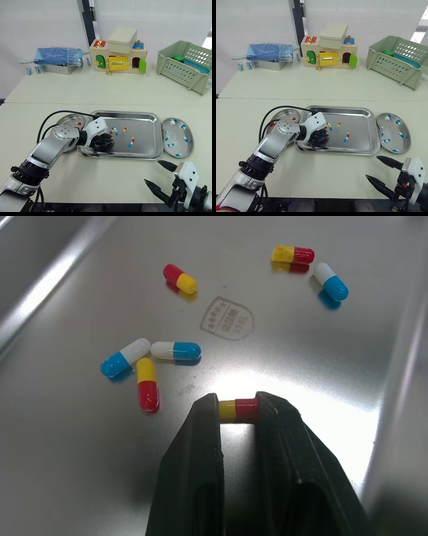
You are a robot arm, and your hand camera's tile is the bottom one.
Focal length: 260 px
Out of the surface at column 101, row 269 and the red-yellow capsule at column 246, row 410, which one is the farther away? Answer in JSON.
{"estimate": "surface at column 101, row 269"}
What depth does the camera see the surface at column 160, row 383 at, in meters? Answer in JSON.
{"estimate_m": 0.109}
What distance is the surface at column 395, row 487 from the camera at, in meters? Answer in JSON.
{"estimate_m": 0.094}
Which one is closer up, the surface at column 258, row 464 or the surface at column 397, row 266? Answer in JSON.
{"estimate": "surface at column 258, row 464"}
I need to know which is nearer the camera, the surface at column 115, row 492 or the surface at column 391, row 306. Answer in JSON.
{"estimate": "surface at column 115, row 492"}
